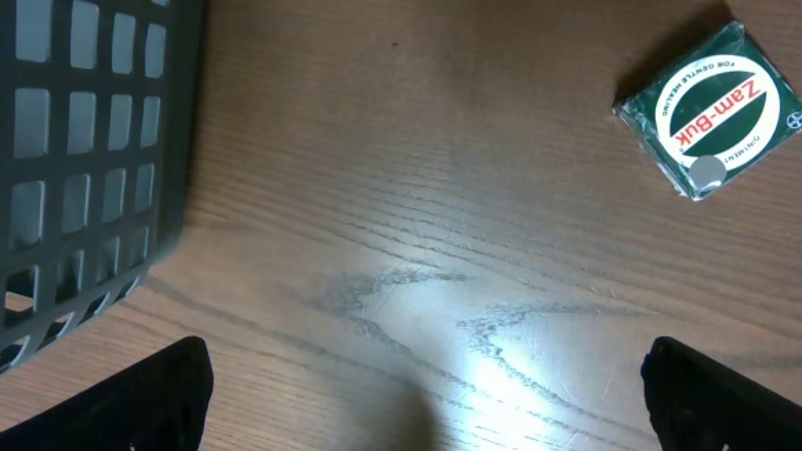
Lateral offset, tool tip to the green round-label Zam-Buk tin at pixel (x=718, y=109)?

From here, 14.4 centimeters right.

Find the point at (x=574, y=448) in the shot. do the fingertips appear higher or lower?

The fingertips are higher in the shot.

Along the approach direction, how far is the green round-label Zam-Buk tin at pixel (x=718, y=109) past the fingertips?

I'd say 14.4 centimeters.

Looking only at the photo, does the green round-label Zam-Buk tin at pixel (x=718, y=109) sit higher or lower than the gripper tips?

The green round-label Zam-Buk tin at pixel (x=718, y=109) is higher in the photo.

